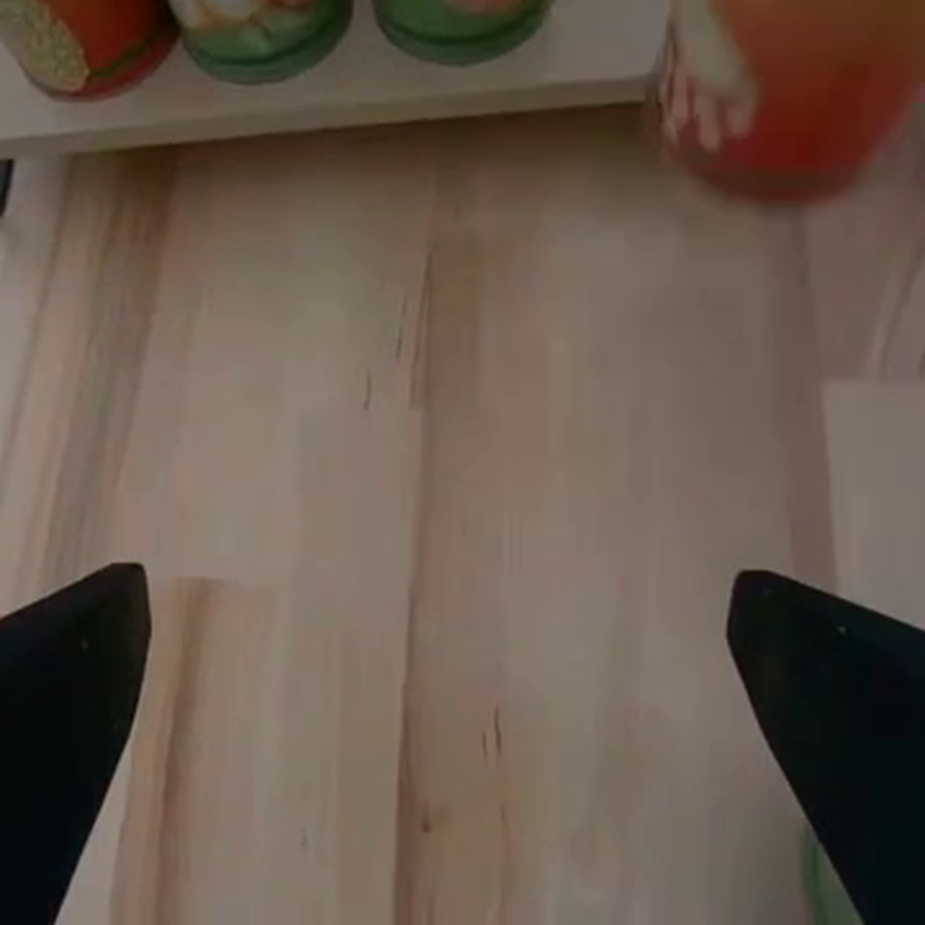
> Distance between end-effector fingertips and the green-labelled can seen at (255,39)?
(a) 0.508 metres
(b) 0.261 metres
b
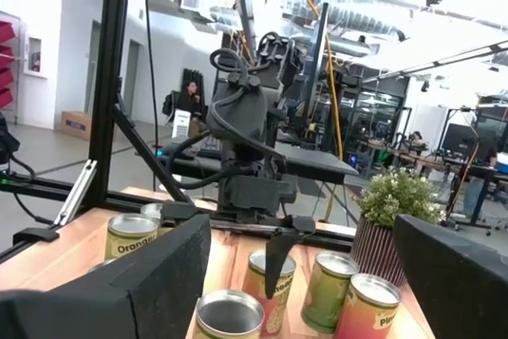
> Distance between end-effector fingertips and the yellow-green can seen at (131,227)?
(a) 0.568 metres
(b) 0.386 metres
b
